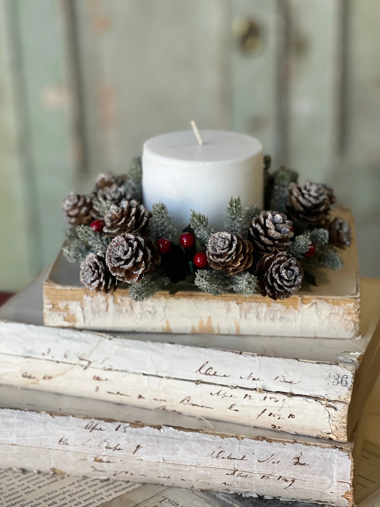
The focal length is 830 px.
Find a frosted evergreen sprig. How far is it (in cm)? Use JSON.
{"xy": [225, 282], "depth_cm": 50.2}
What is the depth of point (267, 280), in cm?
48.6
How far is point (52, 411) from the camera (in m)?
0.512
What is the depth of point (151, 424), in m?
0.500
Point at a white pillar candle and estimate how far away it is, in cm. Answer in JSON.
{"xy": [202, 174], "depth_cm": 52.2}
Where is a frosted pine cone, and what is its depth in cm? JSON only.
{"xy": [131, 257], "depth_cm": 48.2}
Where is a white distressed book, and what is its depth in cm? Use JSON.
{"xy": [211, 309], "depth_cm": 51.7}
